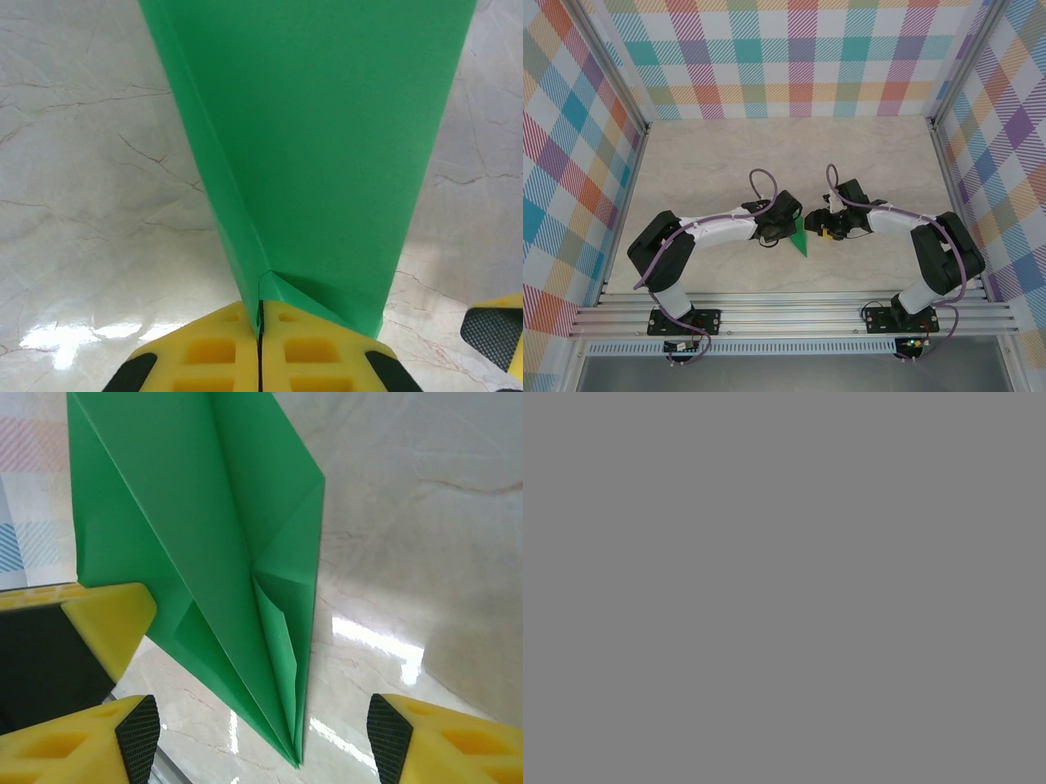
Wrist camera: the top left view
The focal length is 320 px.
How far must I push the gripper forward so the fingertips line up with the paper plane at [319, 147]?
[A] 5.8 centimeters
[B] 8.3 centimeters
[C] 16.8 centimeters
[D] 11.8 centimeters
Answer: A
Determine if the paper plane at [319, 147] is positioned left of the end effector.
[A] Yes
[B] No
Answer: B
